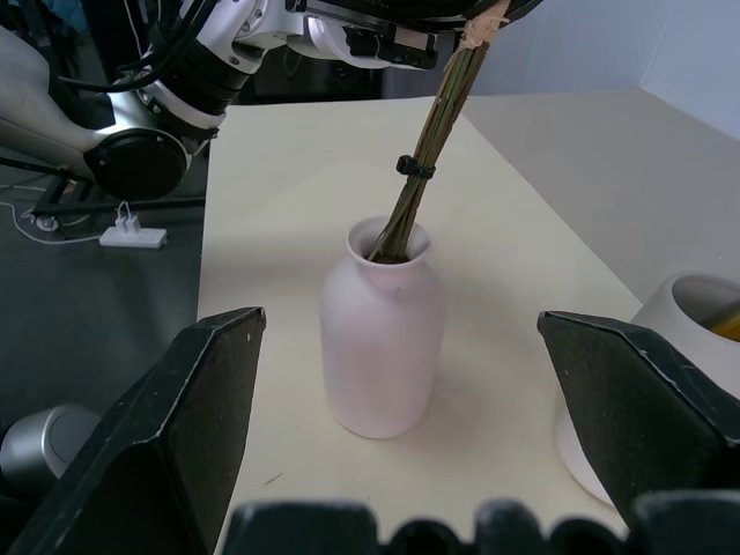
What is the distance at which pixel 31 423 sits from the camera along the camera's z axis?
33.5 cm

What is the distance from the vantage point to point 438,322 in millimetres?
257

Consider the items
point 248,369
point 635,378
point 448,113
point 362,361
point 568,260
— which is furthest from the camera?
point 568,260

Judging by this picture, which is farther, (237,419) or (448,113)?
(448,113)

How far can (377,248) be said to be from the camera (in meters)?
0.244

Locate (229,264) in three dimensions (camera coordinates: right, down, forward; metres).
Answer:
(-0.128, -0.010, 0.434)

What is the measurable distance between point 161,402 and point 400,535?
3.5cm

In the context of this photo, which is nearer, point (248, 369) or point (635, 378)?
point (635, 378)

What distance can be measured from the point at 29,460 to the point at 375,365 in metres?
0.267

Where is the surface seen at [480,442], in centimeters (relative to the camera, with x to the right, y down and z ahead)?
(7.6, 11.0, 30.0)

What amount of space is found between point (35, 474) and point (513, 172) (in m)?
0.578

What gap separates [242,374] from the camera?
0.087 m

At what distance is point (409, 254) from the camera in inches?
9.67

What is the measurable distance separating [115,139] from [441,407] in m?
0.292

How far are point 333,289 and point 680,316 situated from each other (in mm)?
166

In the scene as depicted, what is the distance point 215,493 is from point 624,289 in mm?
444

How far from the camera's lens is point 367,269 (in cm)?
23.4

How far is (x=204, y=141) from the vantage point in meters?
0.355

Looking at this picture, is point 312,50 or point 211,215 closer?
point 312,50

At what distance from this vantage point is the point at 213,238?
0.464m

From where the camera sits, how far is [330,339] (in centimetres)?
26.4

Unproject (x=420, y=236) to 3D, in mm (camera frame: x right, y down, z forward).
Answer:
(30, -21, 247)

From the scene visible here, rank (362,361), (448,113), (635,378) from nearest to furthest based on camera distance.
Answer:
(635,378)
(448,113)
(362,361)
